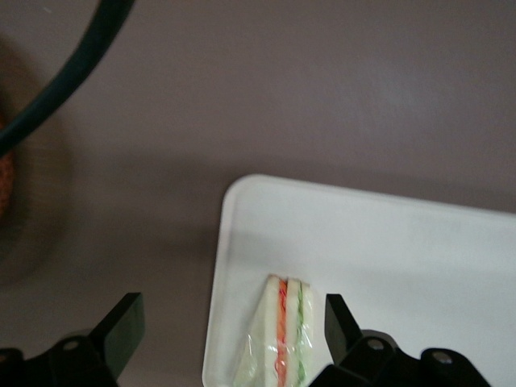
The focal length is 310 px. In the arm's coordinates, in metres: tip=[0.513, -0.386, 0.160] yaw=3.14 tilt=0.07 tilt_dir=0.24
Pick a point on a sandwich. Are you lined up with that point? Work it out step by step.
Sandwich: pixel (282, 342)
Where the gripper would land: (257, 221)
Error right in the picture ≈ 0.024 m
Error up in the picture ≈ -0.105 m
Picture right, in the arm's axes = (cos(yaw), sin(yaw)) = (cos(3.14), sin(3.14)) = (-1.000, 0.002)
Picture up, in the arm's axes = (-sin(yaw), cos(yaw)) = (-0.002, -1.000)
Move = error right * picture right + error up * picture up = 0.024 * (-1.000, 0.002) + (-0.105) * (-0.002, -1.000) = (-0.024, 0.105) m
New position = tip + move = (0.513, -0.386) + (-0.024, 0.105) = (0.489, -0.281) m
Length of the move = sqrt((-0.024)^2 + 0.105^2) = 0.108 m
Lined up (within 0.02 m)? 0.108 >= 0.02, so no
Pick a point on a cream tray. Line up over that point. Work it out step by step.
Cream tray: pixel (386, 257)
Where the gripper would land: (257, 221)
Error right in the picture ≈ 0.130 m
Error up in the picture ≈ -0.038 m
Picture right, in the arm's axes = (cos(yaw), sin(yaw)) = (cos(3.14), sin(3.14)) = (-1.000, 0.002)
Picture up, in the arm's axes = (-sin(yaw), cos(yaw)) = (-0.002, -1.000)
Move = error right * picture right + error up * picture up = 0.130 * (-1.000, 0.002) + (-0.038) * (-0.002, -1.000) = (-0.130, 0.038) m
New position = tip + move = (0.513, -0.386) + (-0.130, 0.038) = (0.383, -0.348) m
Length of the move = sqrt((-0.130)^2 + 0.038^2) = 0.135 m
Lined up before moving (within 0.02 m)? 0.135 >= 0.02, so no
